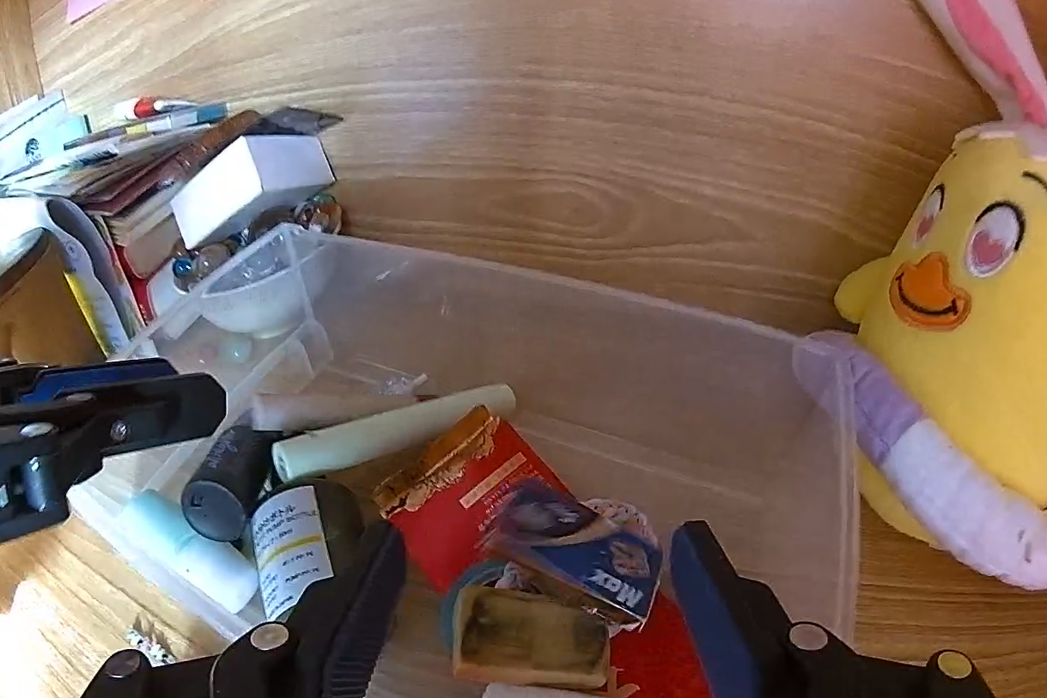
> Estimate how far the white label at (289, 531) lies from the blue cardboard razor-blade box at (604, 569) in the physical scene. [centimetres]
Around 9.6 centimetres.
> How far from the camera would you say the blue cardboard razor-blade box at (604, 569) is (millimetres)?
That's 138 millimetres.
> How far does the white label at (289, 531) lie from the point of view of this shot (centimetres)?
Depth: 14.9 centimetres.
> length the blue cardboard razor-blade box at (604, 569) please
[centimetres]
I'd put the blue cardboard razor-blade box at (604, 569) at 4.9 centimetres.
